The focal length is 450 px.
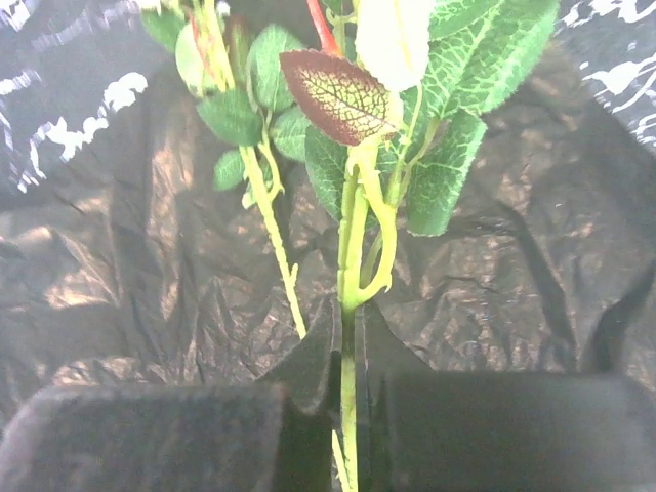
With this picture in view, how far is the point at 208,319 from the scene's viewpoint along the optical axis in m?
0.289

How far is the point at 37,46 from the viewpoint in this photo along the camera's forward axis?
28.5 centimetres

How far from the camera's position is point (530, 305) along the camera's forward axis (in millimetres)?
261

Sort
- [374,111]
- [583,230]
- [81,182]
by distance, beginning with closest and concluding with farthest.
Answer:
[374,111] < [583,230] < [81,182]

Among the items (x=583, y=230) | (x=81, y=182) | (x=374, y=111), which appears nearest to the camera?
(x=374, y=111)

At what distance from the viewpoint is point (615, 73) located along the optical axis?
252 millimetres

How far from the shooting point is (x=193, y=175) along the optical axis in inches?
11.03

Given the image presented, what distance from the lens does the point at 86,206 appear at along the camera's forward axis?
0.949 feet

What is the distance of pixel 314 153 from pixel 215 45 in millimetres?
159

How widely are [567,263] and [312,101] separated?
0.739ft

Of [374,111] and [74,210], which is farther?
[74,210]

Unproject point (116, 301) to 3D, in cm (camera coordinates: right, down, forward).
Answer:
(-13.6, 3.6, 29.5)

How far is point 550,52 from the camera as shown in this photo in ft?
0.833

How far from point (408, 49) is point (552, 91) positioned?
0.208 meters

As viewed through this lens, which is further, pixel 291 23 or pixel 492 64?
pixel 291 23

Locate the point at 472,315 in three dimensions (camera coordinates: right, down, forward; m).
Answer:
(0.088, 0.042, 0.267)

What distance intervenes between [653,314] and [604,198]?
7.3 cm

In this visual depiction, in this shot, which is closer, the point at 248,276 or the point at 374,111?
the point at 374,111

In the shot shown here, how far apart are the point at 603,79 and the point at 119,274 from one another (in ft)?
1.057

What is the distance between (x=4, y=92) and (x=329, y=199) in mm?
272

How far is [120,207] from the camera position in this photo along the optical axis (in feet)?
0.942

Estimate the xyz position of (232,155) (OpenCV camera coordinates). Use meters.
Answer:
(-0.057, -0.055, 0.273)

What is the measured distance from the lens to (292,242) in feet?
0.908
